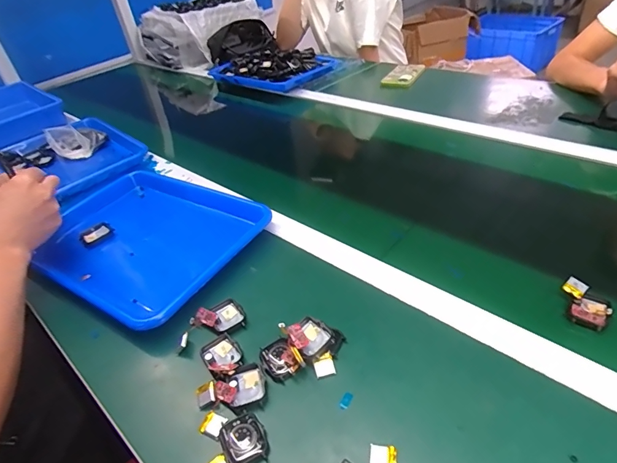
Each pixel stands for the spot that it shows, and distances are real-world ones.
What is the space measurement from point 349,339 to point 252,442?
0.142m

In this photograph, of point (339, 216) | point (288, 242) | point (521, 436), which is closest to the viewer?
point (521, 436)

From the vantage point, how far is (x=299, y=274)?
0.522m

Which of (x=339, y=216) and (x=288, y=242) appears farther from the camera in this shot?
(x=339, y=216)

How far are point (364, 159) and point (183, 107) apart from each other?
73.9 centimetres

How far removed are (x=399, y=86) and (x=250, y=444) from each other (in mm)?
892

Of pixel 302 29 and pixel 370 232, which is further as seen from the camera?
pixel 302 29

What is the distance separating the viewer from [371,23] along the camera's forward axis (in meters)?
1.148

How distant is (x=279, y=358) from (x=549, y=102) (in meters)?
0.783

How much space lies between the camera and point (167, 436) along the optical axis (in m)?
0.387

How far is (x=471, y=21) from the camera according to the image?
2.410m

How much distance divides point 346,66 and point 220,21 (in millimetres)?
491

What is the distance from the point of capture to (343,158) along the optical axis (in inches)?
58.88

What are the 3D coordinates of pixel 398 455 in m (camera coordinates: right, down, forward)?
(0.076, 0.188, 0.338)

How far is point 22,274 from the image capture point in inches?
19.55

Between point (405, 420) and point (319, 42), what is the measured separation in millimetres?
1312

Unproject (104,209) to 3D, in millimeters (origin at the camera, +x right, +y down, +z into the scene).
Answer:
(-350, -37, 688)

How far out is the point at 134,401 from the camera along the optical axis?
0.416m

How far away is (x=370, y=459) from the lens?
1.106ft

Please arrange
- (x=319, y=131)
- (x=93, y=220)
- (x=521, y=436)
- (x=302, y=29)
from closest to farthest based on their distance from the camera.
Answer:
(x=521, y=436), (x=93, y=220), (x=302, y=29), (x=319, y=131)

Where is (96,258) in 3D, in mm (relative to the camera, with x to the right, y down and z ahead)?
(-311, 40, 589)

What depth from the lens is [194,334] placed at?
459 mm
